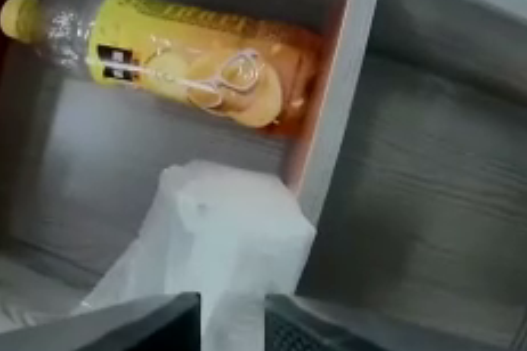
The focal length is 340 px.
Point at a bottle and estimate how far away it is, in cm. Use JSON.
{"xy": [240, 69], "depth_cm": 17.4}
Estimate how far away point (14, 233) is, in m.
0.283
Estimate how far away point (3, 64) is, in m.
0.282
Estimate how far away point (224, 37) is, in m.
0.176
